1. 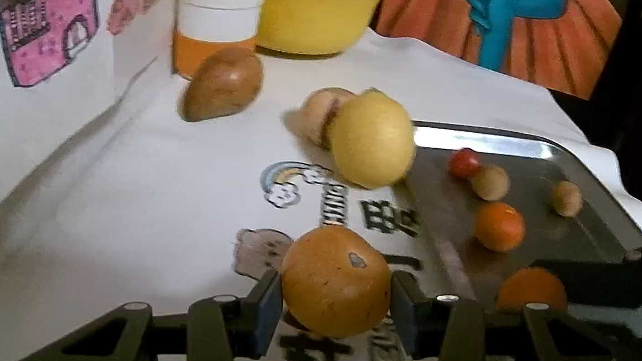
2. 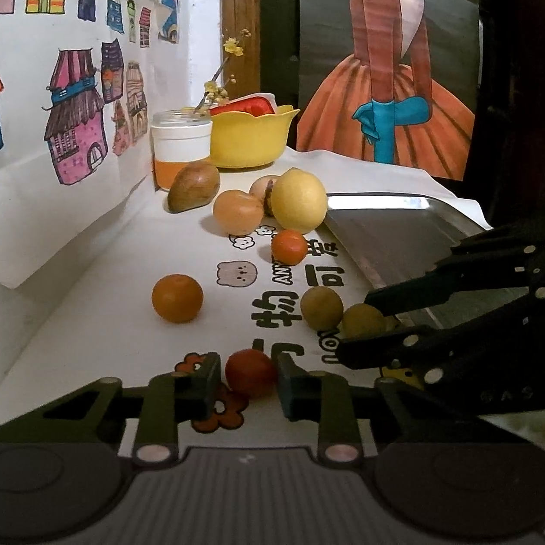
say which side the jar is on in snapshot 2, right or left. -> left
